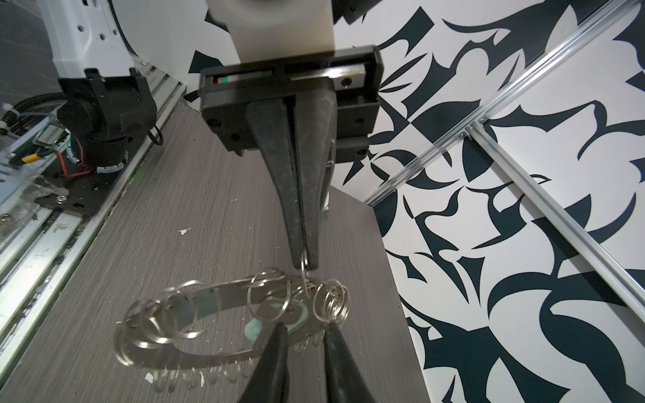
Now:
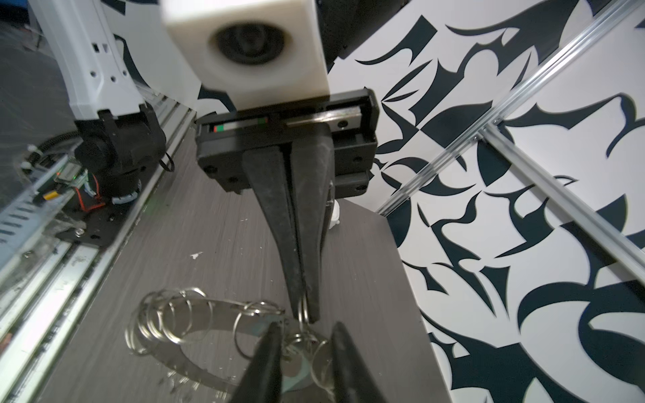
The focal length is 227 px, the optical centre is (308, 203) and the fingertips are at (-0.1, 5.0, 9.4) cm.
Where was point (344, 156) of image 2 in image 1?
[346, 117]
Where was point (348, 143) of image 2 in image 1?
[350, 103]
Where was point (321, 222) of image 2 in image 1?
[321, 177]
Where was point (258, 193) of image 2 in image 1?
[262, 145]
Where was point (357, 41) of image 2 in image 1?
[364, 6]
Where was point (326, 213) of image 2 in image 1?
[326, 173]
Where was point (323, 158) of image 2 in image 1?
[326, 111]
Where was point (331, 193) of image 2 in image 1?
[332, 152]
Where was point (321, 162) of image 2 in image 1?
[325, 116]
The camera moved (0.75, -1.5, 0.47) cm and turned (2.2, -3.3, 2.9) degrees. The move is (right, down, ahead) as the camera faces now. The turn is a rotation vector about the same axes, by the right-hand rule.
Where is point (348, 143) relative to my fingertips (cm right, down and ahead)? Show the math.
Match in image 1: (350, 103)
Lens distortion: small, but non-square pixels can throw off triangulation
Estimated depth ≈ 13.6 cm
Right of the camera ≈ 2.4 cm
Down from the camera ≈ -3.4 cm
Offset = (right, down, depth) − fingertips = (2.4, -3.4, 13.6) − (-0.1, 5.0, 9.4) = (2.5, -8.4, 4.2) cm
Is that point where the fingertips would close? no
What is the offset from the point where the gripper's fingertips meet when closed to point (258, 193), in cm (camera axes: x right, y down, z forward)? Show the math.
Match in image 1: (262, 145)
Lens distortion: small, but non-square pixels can throw off triangulation
Estimated depth ≈ 11.7 cm
Right of the camera = (x − centre x) × depth ÷ focal length = (258 − 308) × 11.7 ÷ 227 = -2.6 cm
Down from the camera = (y − centre y) × depth ÷ focal length = (193 − 203) × 11.7 ÷ 227 = -0.5 cm
Offset = (right, down, depth) − fingertips = (-2.6, -0.5, 11.7) − (-0.1, 5.0, 9.4) = (-2.5, -5.5, 2.3) cm
Is that point where the fingertips would close? no
